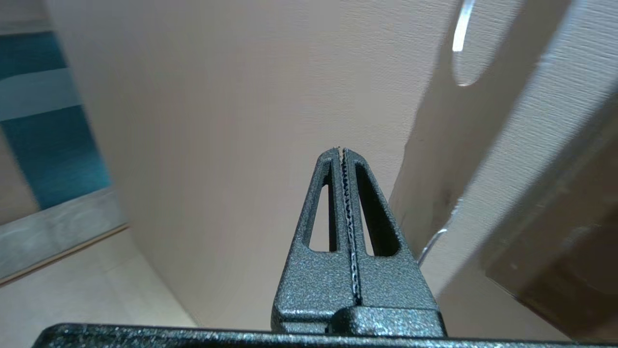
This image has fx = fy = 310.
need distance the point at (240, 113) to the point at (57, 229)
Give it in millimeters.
roughly 1179 mm
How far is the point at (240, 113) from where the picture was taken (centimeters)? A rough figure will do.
roughly 28 cm
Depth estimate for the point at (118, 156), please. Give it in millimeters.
roughly 709 mm
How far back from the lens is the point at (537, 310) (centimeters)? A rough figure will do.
roughly 15 cm
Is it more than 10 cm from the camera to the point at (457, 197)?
yes
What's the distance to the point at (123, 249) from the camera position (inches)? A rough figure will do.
roughly 42 in
